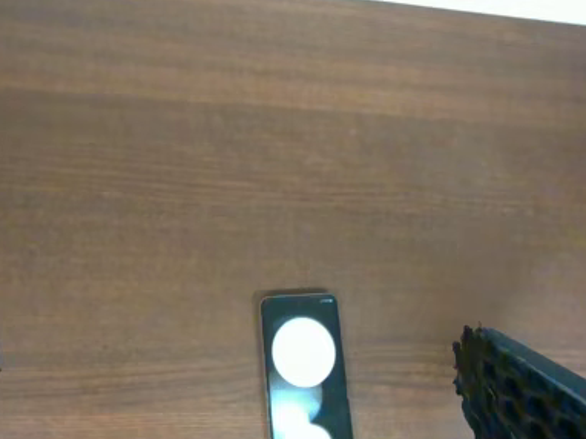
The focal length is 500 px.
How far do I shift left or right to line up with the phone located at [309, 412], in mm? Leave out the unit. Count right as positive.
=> 60
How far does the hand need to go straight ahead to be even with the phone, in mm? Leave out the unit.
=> 215
